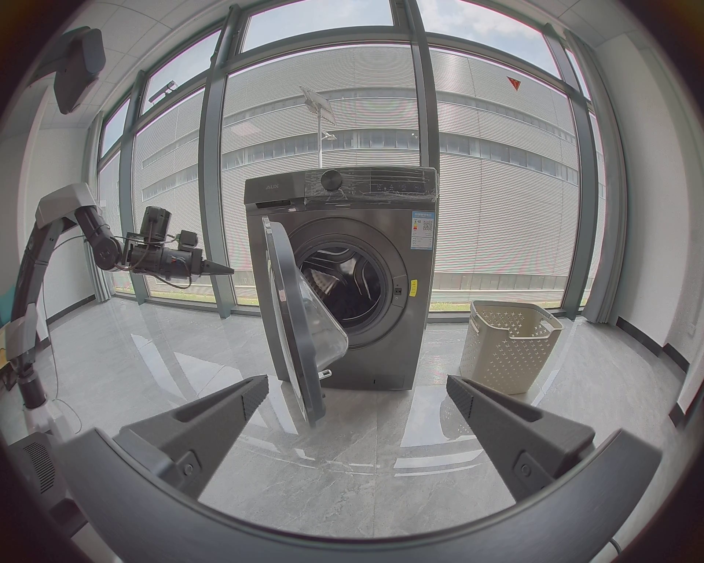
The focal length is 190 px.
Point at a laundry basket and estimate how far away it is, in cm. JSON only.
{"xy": [509, 343], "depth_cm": 54.9}
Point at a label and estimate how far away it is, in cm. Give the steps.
Position in the image: (421, 220)
Edge pixels: (422, 249), (423, 211)
Apparent size = √((423 - 422)² + (249 - 211)²) = 38 px
Real size ≈ 10.8 cm
Depth = focal length × real size / apparent size = 190 × 10.8 / 38 = 54.0 cm
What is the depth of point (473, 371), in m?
0.650
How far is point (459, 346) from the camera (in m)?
0.993
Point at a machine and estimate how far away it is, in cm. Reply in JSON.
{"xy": [360, 227], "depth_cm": 53.6}
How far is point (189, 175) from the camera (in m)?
1.100
